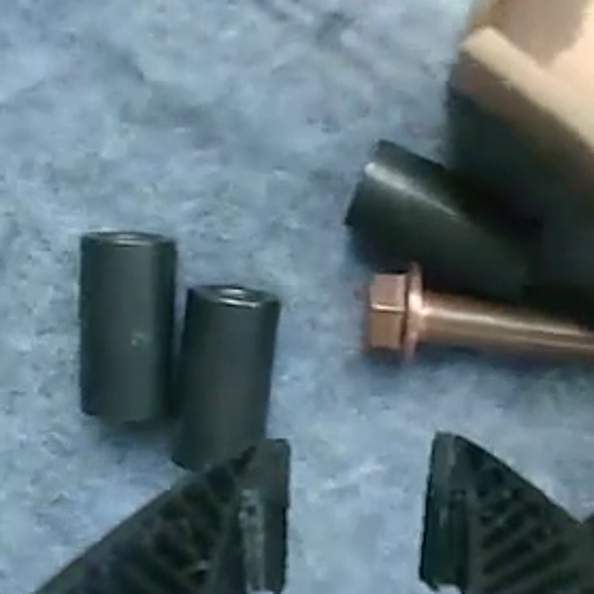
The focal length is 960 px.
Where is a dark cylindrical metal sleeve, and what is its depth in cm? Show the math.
Position in the image: (228, 318)
Opposite edges: (180, 373), (271, 384)
Size in the image = sqrt((271 - 180)^2 + (384 - 373)^2) = 92 px
True size ≈ 1.7 cm
Depth = focal length * true size / size in the image = 960 * 1.7 / 92 = 17.7 cm
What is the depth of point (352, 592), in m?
0.199
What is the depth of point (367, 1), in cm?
18.6
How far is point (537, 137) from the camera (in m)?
0.170
